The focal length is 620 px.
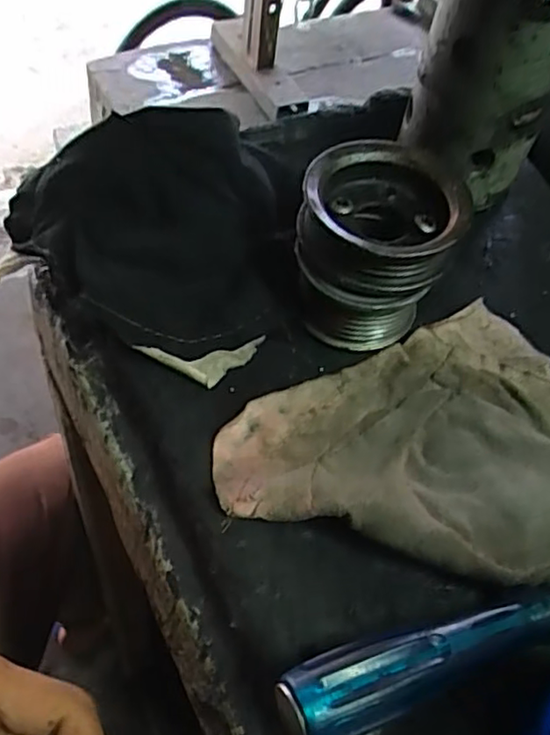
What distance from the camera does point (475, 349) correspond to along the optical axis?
31.0cm

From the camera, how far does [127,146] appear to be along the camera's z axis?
32.7cm

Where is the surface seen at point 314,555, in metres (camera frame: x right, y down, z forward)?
(0.015, 0.074, 0.234)

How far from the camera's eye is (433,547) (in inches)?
8.91

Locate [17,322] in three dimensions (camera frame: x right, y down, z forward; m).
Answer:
(-0.571, -0.088, 1.396)

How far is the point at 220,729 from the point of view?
224 mm

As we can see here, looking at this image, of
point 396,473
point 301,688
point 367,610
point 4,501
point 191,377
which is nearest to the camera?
point 301,688

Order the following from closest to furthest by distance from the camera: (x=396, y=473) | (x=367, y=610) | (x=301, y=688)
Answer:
(x=301, y=688), (x=367, y=610), (x=396, y=473)

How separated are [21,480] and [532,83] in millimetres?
459

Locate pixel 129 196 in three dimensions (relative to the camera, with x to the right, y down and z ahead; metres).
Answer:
(-0.070, -0.077, 0.314)

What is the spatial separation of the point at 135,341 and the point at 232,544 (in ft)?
0.33

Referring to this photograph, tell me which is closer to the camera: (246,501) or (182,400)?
(246,501)

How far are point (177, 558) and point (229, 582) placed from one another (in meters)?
0.03

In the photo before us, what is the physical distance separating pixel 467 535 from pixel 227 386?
0.12 metres

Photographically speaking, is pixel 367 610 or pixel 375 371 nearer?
pixel 367 610

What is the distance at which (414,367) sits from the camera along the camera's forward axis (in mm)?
297

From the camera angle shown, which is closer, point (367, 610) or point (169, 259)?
point (367, 610)

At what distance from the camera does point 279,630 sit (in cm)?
21.6

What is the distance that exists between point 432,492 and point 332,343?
0.09 metres

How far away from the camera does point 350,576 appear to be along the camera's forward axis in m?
0.23

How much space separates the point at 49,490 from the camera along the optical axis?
536mm

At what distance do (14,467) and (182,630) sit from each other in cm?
36.6

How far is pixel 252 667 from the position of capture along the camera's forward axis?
21.4 cm
